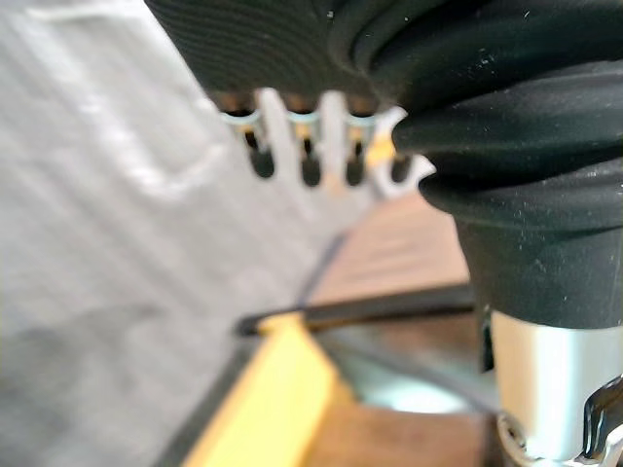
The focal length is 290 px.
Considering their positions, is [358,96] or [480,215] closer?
[480,215]

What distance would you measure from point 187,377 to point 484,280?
593 millimetres

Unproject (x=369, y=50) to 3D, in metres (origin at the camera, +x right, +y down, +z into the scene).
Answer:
(0.013, -0.051, 0.079)

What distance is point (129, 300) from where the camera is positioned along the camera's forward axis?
51.4 cm

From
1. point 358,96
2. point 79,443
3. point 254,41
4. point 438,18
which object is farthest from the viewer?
point 79,443

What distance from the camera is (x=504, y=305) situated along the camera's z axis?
0.118 meters

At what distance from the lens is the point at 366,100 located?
0.134 metres

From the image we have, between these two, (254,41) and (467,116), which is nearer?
(467,116)

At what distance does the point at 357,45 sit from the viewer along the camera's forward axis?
0.270 feet

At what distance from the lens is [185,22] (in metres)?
0.094

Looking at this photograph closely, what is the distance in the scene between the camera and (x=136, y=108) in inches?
24.33

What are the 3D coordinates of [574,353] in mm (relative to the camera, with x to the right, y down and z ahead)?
(99, 43, 115)

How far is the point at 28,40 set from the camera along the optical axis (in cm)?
48.3

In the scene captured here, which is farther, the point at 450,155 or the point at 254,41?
the point at 254,41

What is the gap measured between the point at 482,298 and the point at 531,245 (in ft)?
0.155

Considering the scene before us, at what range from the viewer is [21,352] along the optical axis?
1.285 feet

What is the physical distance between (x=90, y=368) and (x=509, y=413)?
0.548 meters

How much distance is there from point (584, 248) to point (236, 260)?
705 millimetres

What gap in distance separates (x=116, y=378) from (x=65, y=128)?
1.412 ft

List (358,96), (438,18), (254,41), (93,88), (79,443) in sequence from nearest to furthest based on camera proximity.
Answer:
1. (438,18)
2. (254,41)
3. (358,96)
4. (79,443)
5. (93,88)

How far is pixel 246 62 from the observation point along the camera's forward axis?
0.109 meters

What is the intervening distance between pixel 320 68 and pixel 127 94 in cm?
68.3

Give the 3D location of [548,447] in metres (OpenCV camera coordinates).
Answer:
(0.112, 0.101, 0.144)
